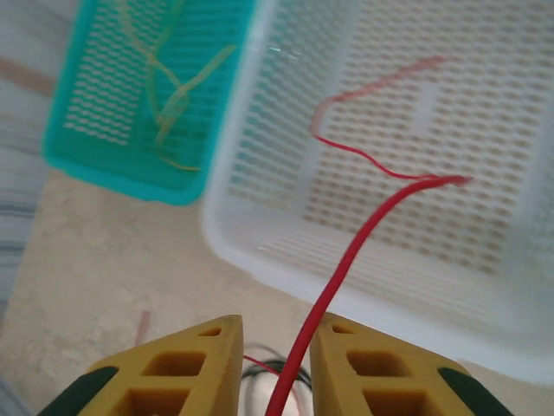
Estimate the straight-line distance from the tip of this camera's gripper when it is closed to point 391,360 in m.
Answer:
0.033

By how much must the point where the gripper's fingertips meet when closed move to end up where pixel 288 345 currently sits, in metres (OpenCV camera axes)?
(0.013, 0.107, 0.250)

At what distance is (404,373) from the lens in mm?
65

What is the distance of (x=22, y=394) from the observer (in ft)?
1.736

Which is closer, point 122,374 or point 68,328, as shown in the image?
point 122,374

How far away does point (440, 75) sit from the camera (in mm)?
305

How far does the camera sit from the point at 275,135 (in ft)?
1.028

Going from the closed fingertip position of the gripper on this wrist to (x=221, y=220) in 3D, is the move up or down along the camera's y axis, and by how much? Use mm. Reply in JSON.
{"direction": "up", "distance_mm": 22}

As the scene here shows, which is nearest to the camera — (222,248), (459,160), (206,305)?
(222,248)

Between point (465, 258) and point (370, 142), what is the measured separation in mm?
131

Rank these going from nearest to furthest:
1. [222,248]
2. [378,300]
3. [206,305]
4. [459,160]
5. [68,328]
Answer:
[378,300] < [222,248] < [459,160] < [206,305] < [68,328]

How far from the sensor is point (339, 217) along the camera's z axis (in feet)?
1.083

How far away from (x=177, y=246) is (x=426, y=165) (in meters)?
0.297

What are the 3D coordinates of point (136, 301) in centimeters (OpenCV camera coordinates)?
(-18.2, 12.5, 44.5)

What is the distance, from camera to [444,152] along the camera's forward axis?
0.295m

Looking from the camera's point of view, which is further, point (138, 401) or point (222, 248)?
point (222, 248)

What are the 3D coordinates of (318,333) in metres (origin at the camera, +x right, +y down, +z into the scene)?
(0.010, 0.030, 0.080)

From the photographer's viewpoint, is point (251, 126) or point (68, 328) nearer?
point (251, 126)

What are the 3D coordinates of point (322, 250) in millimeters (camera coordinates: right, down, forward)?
(41, 39, 295)

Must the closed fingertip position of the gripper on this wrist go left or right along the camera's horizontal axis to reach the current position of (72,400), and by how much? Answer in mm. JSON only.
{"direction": "left", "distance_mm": 34}

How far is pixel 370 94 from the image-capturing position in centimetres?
33.2

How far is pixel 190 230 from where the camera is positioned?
0.419 meters

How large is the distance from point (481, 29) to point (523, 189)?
144mm

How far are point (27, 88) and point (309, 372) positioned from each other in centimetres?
63.2

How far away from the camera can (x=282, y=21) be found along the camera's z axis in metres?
0.294

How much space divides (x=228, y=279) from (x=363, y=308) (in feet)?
0.667

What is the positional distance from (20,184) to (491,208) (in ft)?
2.347
